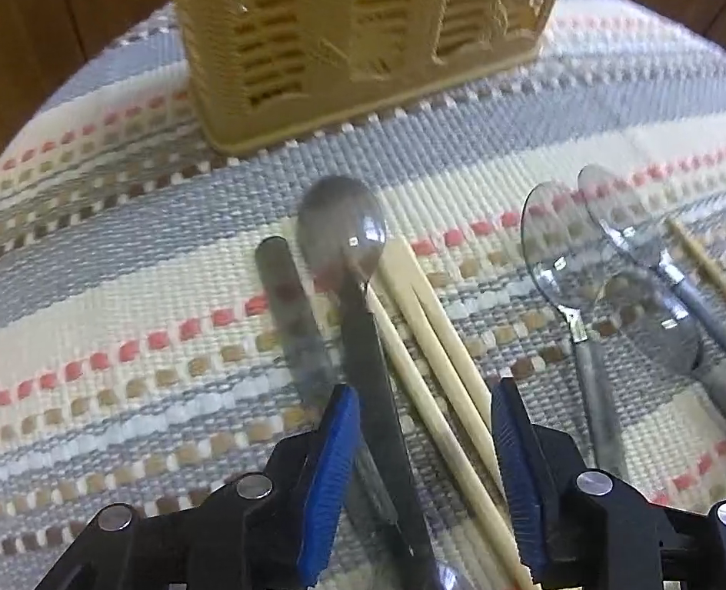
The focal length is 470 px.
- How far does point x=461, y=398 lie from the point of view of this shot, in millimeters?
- 150 mm from the camera.
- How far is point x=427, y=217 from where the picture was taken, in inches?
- Looks like 7.2 in.
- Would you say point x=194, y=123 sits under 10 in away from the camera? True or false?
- True.
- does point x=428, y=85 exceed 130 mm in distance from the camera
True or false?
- True.
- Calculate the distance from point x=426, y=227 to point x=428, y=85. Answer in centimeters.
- They're about 7.8 cm apart.
